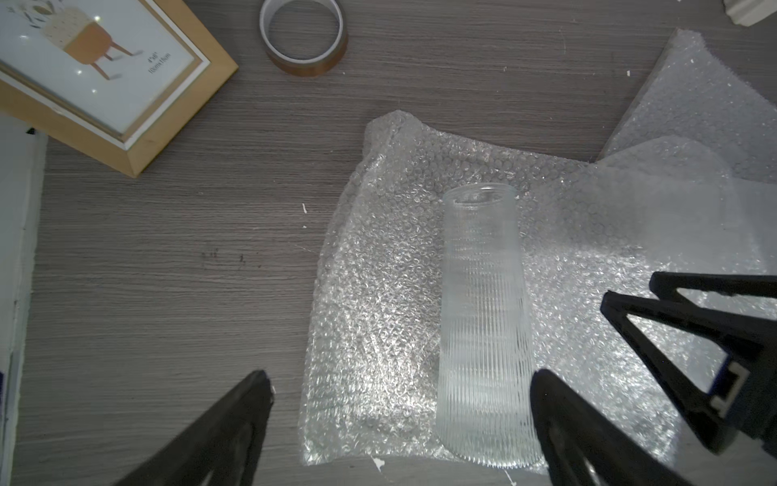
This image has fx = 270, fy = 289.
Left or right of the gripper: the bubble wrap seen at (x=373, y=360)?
left
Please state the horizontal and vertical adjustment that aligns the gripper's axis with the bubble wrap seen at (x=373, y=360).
Left 0.021 meters / down 0.129 meters.
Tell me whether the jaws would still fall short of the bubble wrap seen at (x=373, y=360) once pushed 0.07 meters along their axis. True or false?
True.
